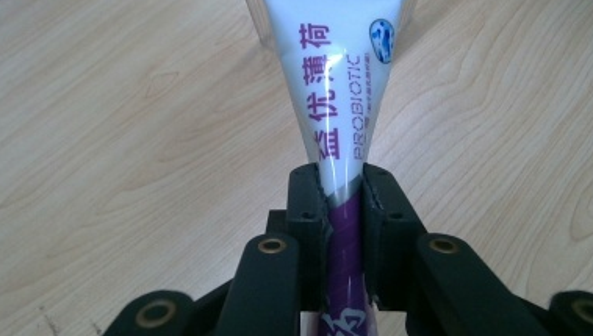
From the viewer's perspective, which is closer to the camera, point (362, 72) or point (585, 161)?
point (362, 72)

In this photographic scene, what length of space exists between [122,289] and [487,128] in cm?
26.1

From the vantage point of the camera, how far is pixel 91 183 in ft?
0.79

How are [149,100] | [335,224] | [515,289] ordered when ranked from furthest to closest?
1. [149,100]
2. [515,289]
3. [335,224]

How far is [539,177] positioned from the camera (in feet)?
0.70

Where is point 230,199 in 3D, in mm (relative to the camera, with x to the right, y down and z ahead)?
(-44, 21, 228)

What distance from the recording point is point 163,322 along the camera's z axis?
2.18 inches

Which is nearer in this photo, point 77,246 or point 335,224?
point 335,224

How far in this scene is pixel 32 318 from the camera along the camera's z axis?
210 millimetres

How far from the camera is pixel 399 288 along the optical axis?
0.08 metres

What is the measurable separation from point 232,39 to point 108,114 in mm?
111

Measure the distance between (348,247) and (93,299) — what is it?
0.637 ft

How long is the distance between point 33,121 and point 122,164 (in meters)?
0.09

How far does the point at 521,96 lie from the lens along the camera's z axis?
234mm

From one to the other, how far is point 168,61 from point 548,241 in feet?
0.97

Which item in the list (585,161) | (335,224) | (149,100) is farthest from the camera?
(149,100)

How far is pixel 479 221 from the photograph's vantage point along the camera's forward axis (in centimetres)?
20.9

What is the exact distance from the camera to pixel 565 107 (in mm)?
229

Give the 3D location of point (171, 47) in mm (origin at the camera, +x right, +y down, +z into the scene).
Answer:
(-101, -98, 278)

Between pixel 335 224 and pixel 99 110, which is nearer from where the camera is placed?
pixel 335 224

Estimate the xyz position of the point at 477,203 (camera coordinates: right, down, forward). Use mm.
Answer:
(116, 23, 213)

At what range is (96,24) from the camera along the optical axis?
0.29 m

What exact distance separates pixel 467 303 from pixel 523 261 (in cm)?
18.2
